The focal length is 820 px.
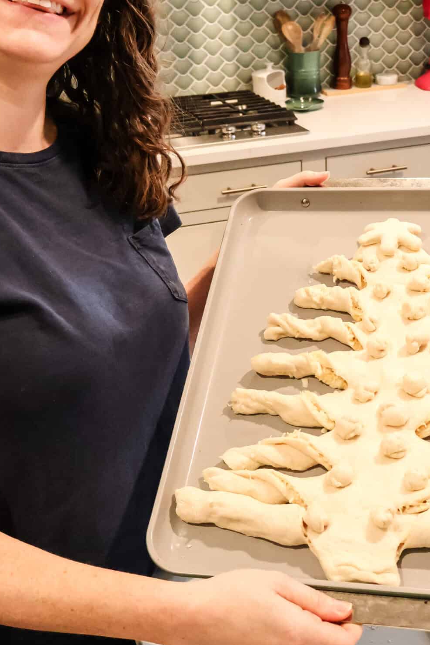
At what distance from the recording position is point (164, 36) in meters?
2.14

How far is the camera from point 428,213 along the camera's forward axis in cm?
134

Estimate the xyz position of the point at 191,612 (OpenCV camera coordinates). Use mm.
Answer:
(-19, 248, 720)

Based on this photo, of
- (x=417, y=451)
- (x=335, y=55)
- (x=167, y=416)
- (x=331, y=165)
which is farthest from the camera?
(x=335, y=55)

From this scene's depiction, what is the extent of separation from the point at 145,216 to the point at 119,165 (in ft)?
0.27

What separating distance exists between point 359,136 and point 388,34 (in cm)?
96

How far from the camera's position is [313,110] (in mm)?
3024

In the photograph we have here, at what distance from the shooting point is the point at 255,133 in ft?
8.79

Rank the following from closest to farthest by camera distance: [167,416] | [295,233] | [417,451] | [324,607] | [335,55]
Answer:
[324,607], [417,451], [167,416], [295,233], [335,55]

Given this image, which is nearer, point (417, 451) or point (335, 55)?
point (417, 451)

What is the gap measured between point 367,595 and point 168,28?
2.69m

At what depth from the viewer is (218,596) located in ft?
2.34

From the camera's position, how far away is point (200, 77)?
3175mm

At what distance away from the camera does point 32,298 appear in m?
0.91

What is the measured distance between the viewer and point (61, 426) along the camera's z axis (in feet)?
3.10

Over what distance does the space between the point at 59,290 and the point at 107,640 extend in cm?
46

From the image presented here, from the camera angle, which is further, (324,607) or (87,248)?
(87,248)

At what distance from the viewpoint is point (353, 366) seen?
40.6 inches

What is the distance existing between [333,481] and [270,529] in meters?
0.09

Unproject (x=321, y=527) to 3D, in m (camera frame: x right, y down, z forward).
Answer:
(0.10, 0.20, 0.79)

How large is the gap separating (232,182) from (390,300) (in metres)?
1.56

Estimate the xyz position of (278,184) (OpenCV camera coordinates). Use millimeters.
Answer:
(108, -236, 1389)

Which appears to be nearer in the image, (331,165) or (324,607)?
(324,607)
